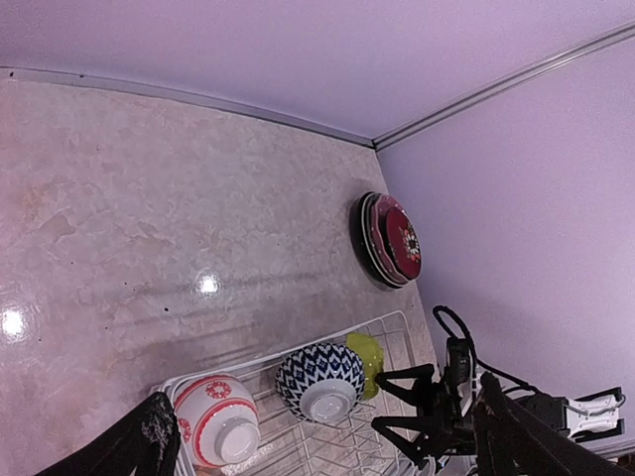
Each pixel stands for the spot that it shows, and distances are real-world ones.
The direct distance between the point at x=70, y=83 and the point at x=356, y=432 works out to 697 mm.
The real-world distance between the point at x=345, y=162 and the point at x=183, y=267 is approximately 489 mm.
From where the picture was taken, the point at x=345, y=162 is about 788 mm away.
